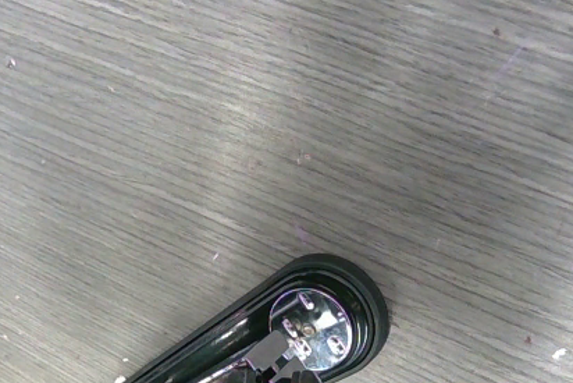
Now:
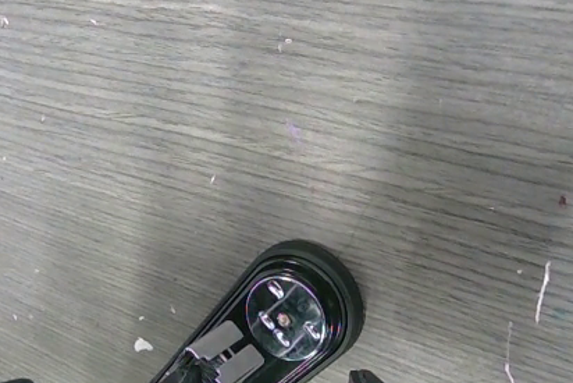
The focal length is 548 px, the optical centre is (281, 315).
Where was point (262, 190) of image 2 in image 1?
[263, 275]
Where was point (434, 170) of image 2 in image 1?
[424, 294]
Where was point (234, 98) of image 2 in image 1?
[247, 192]
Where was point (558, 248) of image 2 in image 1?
[519, 375]
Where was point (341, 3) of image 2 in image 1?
[362, 138]
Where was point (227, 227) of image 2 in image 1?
[224, 300]
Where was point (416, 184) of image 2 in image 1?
[406, 301]
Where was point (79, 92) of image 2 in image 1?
[87, 148]
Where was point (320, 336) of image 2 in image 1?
moved
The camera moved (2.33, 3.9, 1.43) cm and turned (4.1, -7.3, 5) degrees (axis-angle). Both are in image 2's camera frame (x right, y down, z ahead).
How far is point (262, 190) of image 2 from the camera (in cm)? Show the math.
In image 1: (263, 275)
Lens distortion: small
Without the rotation = (263, 275) rotated by (-4.1, 7.3, -5) degrees = (331, 313)
Parallax in y = 313 - 190 = 123 px
Pixels from centre = 313 - 315 = -2 px
Depth = (focal length · move down - pixels from centre · move ahead) / parallax = (548 · 3.9 - (-2) · 1.43) / 123 = (2137.2 - (-2.86)) / 123 = 2140.06 / 123 = 17.4 cm
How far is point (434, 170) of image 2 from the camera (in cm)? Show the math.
In image 1: (424, 294)
Lens distortion: small
Without the rotation = (424, 294) rotated by (-4.1, 7.3, -5) degrees = (501, 317)
Parallax in y = 317 - 170 = 147 px
Pixels from centre = 317 - 315 = 2 px
Depth = (focal length · move down - pixels from centre · move ahead) / parallax = (548 · 3.9 - 2 · 1.43) / 147 = (2137.2 - 2.86) / 147 = 2134.34 / 147 = 14.5 cm
